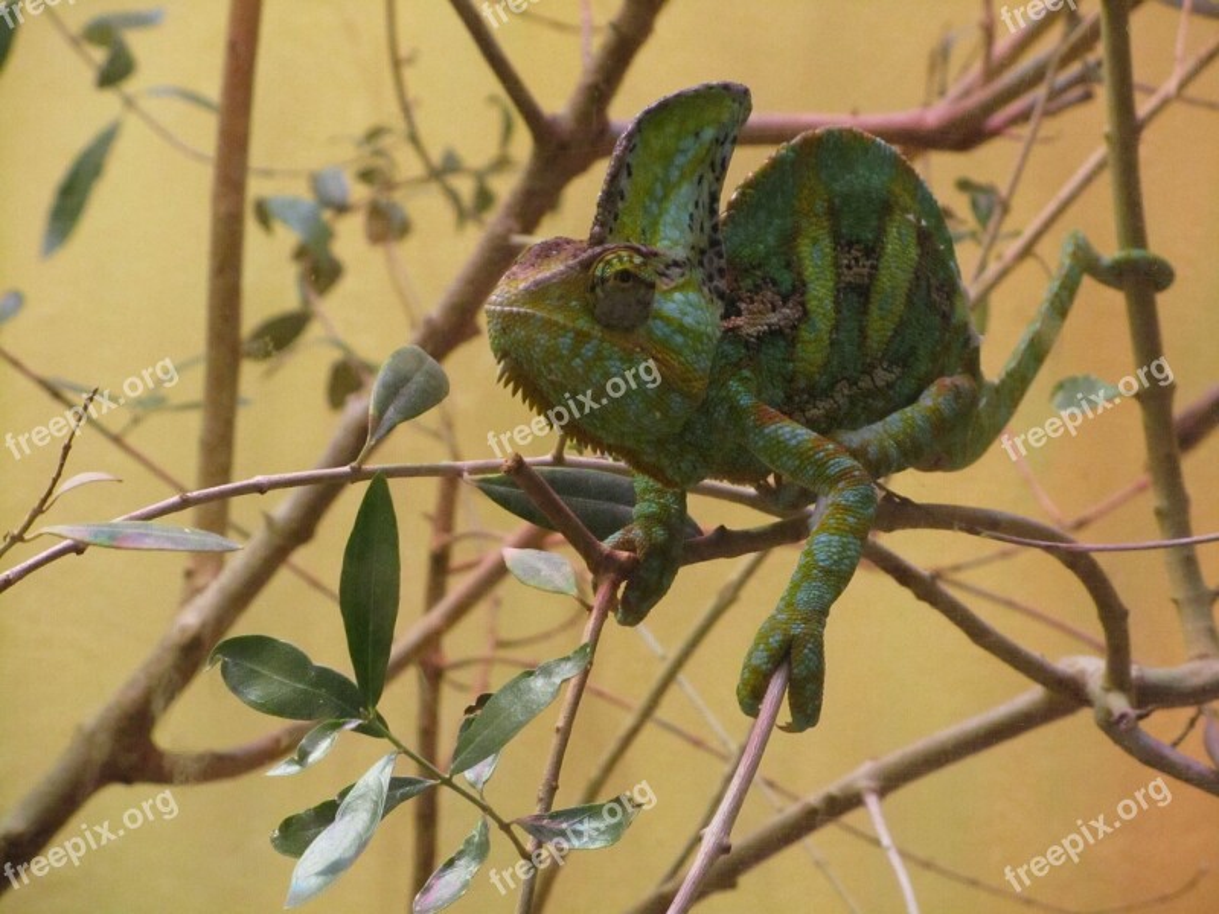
Prompt: length the green leaf @ <372, 588> please
(a) 48 mm
(b) 77 mm
Response: a

Prompt: Can you estimate how wide the green leaf @ <372, 588> actually is?
Response: 12 mm

